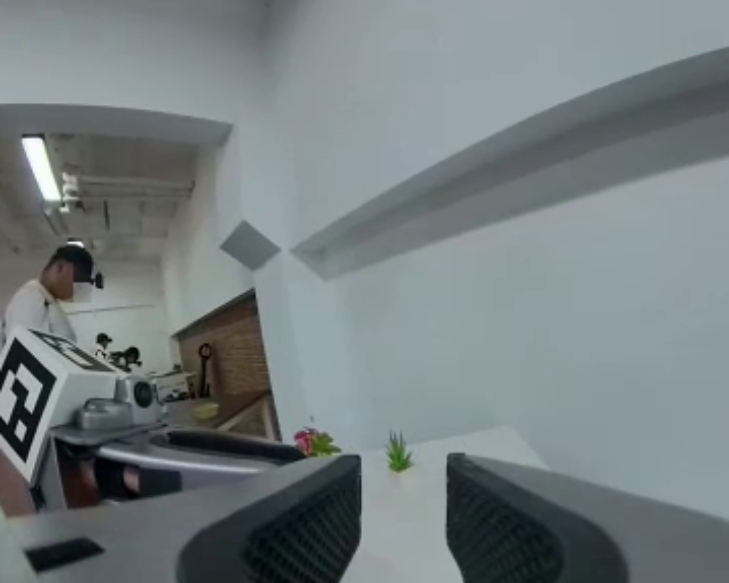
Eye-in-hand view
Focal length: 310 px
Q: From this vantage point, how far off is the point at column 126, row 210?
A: 11.9 ft
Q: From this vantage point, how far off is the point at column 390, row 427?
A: 3.6 ft
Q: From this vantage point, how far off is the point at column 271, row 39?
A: 4.8 ft
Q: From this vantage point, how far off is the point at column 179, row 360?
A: 15.8 ft
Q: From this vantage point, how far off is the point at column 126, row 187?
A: 9.3 ft
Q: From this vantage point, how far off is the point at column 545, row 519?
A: 0.2 ft
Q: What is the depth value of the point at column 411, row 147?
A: 2.5 ft
